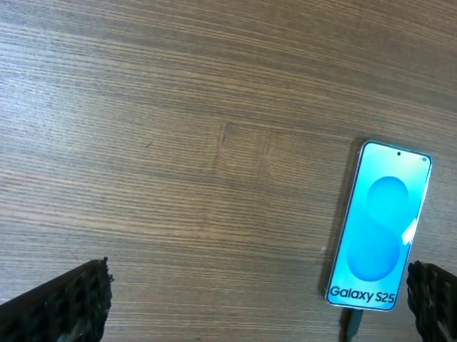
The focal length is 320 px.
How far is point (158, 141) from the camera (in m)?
0.244
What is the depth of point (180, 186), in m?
0.250
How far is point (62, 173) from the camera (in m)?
0.231
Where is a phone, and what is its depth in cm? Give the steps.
Location: (388, 190)
Edge pixels: (359, 309), (398, 148)
Size in the image = √((398 − 359)² + (309 − 148)²) = 166 px
Real size ≈ 14.5 cm
Depth = focal length × real size ÷ size in the image = 320 × 14.5 ÷ 166 = 28.0 cm
